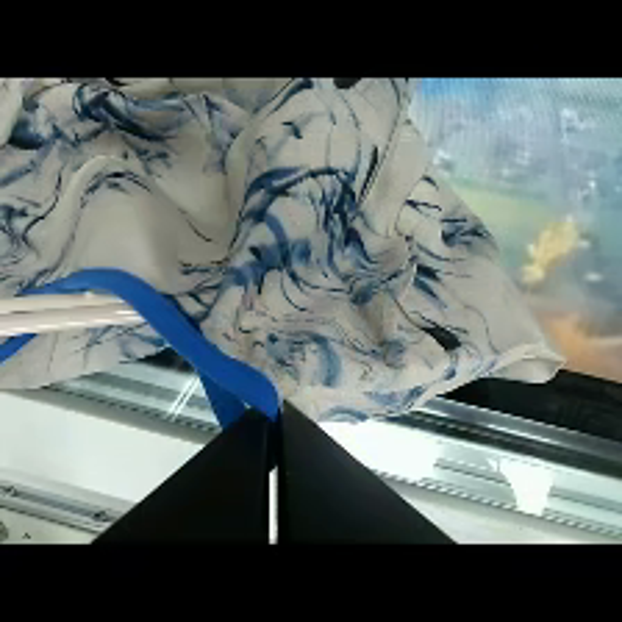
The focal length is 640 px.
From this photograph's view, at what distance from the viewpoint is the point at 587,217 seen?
0.355 m

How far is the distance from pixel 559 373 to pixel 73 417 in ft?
1.082

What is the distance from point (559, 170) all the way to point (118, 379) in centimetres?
31.1

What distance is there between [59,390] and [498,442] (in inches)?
12.03

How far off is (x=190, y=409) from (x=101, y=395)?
6.7cm

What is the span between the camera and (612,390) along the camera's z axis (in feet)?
1.263

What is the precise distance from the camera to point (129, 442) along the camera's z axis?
0.463 m

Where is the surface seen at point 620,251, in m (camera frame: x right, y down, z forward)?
(0.196, -0.053, 0.358)

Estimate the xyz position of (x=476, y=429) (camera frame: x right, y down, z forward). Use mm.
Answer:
(133, 54, 412)

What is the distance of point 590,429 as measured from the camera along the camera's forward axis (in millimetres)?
396

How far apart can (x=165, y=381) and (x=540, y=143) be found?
0.909 feet

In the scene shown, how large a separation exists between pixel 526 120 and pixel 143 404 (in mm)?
302

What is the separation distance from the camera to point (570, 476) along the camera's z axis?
406 millimetres

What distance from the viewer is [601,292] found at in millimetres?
368

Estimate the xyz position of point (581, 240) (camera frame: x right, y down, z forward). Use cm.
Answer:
(17.6, -5.9, 36.0)

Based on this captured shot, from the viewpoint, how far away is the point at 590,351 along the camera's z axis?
38.0 centimetres

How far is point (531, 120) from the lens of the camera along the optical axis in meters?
0.342

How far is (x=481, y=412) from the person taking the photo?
407mm
